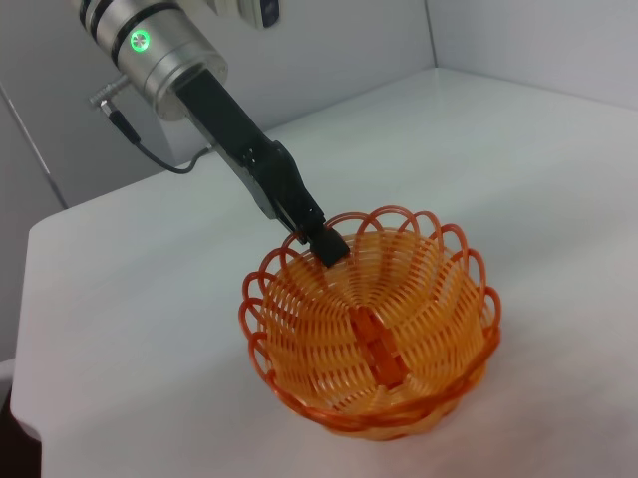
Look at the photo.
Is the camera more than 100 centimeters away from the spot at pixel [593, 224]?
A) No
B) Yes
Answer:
A
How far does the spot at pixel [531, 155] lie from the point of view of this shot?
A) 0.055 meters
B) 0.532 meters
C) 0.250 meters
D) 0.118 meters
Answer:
B
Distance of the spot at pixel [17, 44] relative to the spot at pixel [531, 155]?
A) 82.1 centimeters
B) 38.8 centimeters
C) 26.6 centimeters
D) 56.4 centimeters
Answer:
A
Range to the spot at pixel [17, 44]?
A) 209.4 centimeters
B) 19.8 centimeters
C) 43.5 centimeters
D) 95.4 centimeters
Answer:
D
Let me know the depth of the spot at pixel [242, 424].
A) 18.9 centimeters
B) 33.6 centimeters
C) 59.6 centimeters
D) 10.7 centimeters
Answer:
B
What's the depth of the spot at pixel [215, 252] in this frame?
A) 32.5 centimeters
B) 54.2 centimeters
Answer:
B
